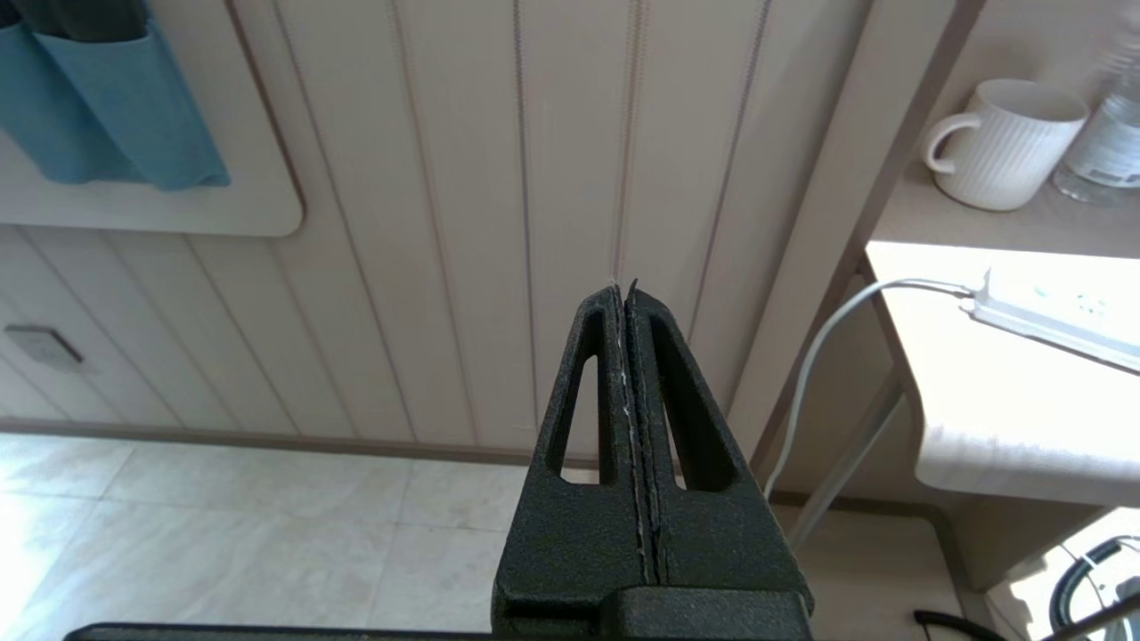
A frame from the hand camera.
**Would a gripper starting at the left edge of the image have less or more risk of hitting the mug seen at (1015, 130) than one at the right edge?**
less

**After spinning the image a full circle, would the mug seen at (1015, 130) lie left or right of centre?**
right

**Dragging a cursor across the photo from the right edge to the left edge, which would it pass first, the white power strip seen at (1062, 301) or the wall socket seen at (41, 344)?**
the white power strip

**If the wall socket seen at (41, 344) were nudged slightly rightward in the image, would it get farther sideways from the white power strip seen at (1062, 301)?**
no

